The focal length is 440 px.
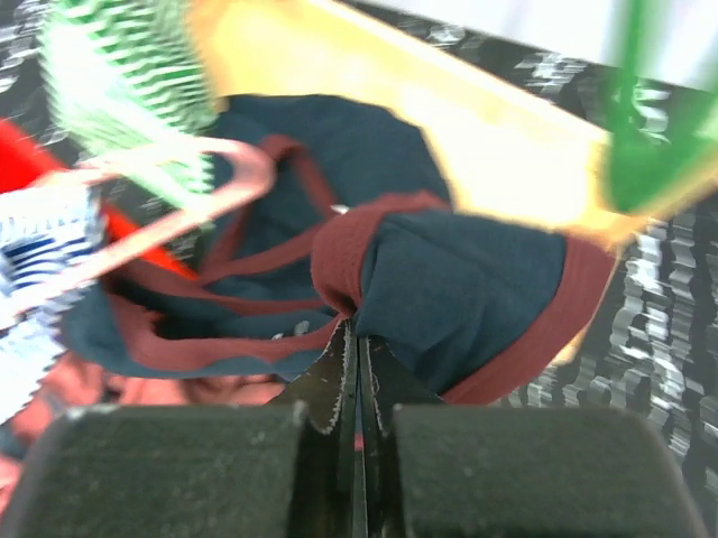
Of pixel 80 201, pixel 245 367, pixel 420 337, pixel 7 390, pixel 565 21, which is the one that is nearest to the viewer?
pixel 420 337

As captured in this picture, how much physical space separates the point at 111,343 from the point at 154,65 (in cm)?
18.2

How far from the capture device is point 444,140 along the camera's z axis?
492 millimetres

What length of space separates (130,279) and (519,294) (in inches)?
11.94

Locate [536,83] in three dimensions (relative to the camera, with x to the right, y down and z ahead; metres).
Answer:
(0.209, -0.230, 0.525)

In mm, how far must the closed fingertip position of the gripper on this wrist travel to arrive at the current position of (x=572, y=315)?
75

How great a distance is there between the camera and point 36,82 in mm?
511

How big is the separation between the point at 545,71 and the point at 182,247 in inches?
18.37

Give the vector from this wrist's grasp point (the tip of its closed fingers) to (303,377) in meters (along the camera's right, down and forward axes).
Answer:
(-0.011, 0.003, -0.056)

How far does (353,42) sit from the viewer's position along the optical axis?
1.656ft

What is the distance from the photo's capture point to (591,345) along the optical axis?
0.43 metres

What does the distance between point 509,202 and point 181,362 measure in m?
0.37

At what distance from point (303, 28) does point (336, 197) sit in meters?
0.28

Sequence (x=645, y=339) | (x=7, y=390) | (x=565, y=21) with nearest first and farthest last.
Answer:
(x=7, y=390), (x=645, y=339), (x=565, y=21)

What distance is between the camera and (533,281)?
0.496ft

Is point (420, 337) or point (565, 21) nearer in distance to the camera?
point (420, 337)

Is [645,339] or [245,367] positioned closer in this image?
[245,367]

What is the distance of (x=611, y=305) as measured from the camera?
1.463 feet

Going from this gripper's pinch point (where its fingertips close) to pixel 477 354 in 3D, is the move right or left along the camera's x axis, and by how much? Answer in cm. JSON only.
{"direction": "right", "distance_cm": 3.9}

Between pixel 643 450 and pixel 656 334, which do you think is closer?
pixel 643 450

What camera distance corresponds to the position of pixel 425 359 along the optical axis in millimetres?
138

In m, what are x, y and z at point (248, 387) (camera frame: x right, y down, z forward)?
(-0.077, 0.076, 0.295)

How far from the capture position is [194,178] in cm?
36.3

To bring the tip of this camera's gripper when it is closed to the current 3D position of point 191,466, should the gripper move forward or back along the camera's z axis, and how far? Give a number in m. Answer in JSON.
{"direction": "back", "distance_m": 0.118}

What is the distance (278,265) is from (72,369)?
165 millimetres

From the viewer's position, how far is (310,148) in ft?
1.25

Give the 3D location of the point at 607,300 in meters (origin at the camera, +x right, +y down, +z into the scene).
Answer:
(0.250, 0.028, 0.448)
